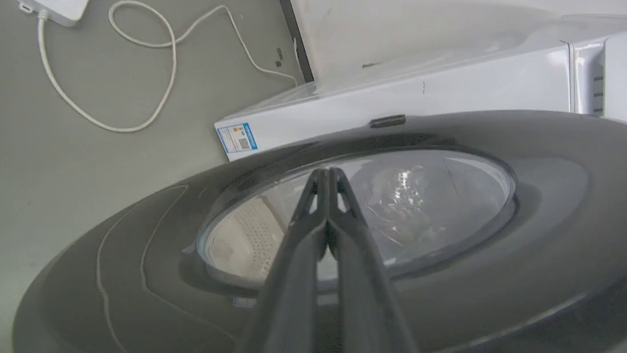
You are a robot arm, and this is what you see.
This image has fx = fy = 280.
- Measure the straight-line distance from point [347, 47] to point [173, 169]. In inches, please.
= 29.3
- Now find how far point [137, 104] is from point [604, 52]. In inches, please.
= 36.1
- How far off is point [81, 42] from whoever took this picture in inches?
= 20.2
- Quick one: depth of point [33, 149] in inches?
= 18.0
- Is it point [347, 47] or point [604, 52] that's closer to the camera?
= point [604, 52]
